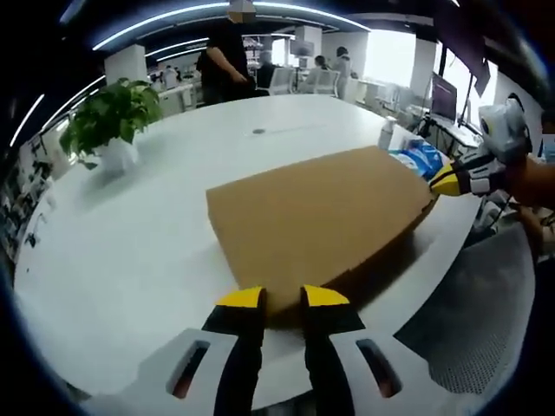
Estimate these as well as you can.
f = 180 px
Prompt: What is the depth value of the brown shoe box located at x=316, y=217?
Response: 0.174 meters.

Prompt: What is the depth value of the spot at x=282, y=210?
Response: 0.176 meters.

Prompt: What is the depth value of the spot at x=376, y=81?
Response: 3.430 meters.

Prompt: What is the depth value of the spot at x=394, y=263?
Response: 0.232 meters.

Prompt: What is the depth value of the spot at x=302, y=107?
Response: 0.786 meters.

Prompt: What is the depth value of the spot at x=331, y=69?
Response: 2.696 meters.

